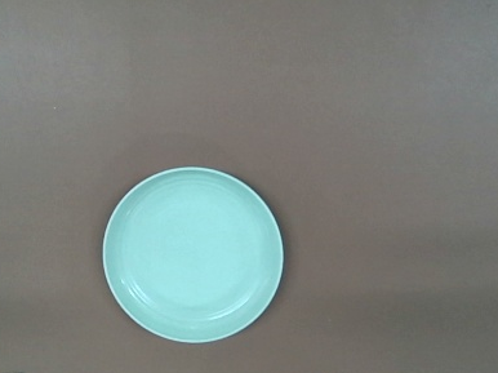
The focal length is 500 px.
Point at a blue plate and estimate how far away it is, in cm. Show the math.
Location: (191, 236)
Opposite edges: (103, 255), (283, 255)
Apparent size = 283 − 103 = 180 px
Actual size ≈ 19.9 cm
Depth = focal length × actual size ÷ apparent size = 500 × 19.9 ÷ 180 = 55.3 cm
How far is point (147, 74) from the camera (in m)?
0.542
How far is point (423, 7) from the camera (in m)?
0.514
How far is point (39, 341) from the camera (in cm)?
60.3
